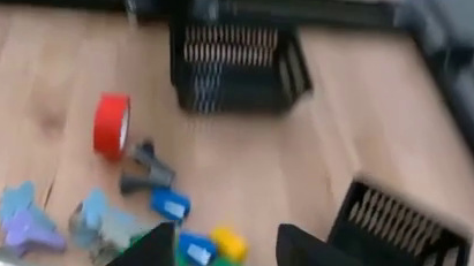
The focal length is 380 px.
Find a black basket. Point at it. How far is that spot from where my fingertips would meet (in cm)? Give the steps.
Where the fingertips would meet: pixel (232, 242), depth ≈ 10.9 cm
Black basket: pixel (239, 69), depth ≈ 48.0 cm
Ahead = object depth - fingertip depth = 48.0 - 10.9 = 37.1 cm
Right of the fingertips ≈ 4.5 cm
Down from the fingertips ≈ -15.8 cm
Total distance = √(ahead² + right² + down²) = √(37.1² + 4.5² + (-15.8)²) = 40.6 cm
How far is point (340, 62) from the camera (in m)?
0.517
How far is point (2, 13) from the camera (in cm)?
48.6
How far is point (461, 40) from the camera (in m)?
0.522
